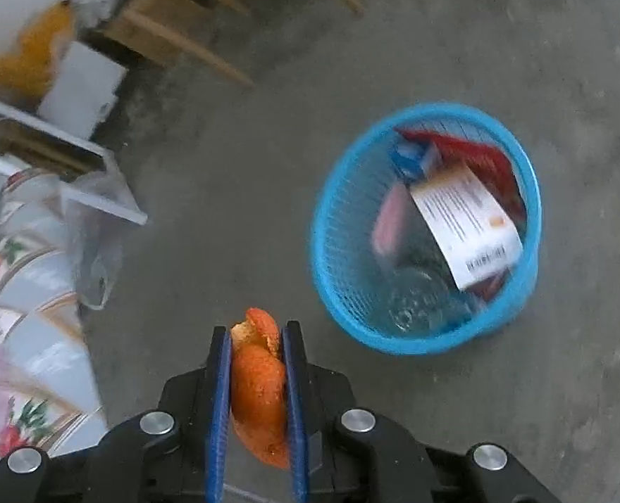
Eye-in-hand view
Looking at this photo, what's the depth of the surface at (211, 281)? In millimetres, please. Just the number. 930
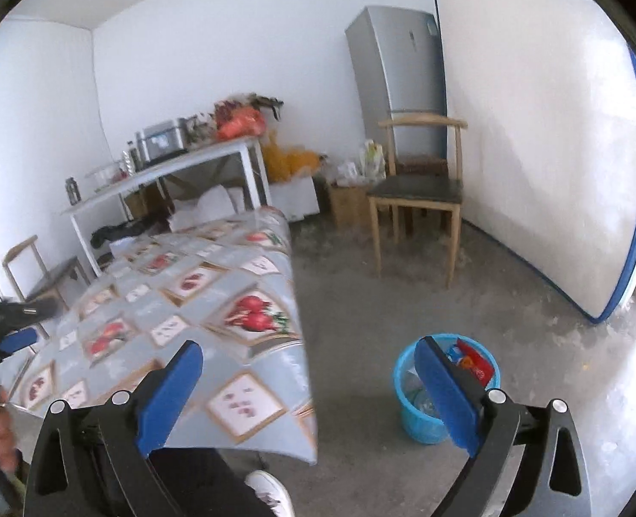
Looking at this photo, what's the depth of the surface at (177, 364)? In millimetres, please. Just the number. 83
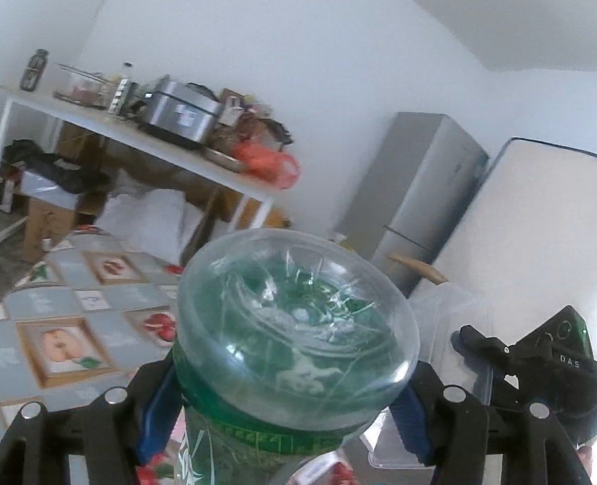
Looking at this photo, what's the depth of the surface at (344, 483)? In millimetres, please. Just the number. 357
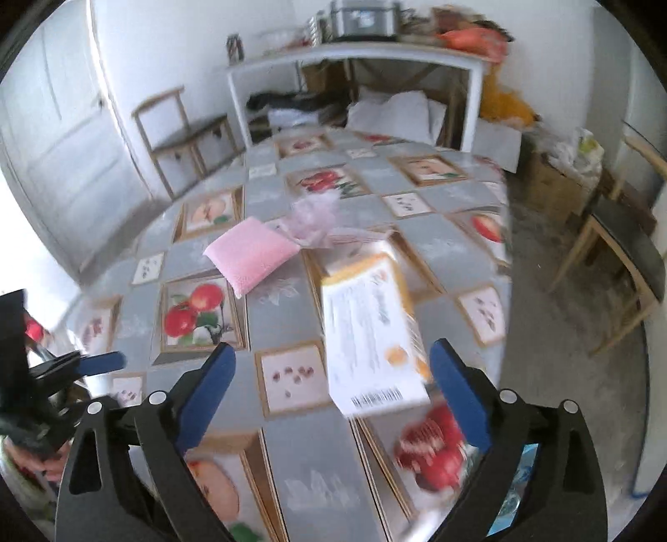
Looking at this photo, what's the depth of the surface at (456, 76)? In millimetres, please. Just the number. 1033
